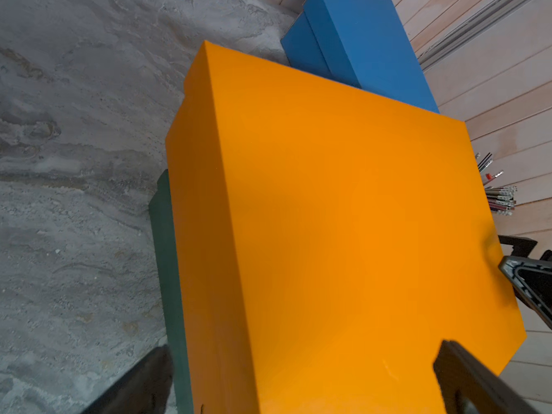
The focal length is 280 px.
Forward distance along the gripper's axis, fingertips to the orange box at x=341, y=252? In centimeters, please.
approx. 9.3 centimeters
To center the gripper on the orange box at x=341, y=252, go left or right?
right
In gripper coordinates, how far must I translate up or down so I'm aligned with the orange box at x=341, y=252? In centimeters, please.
down 3.2 centimeters
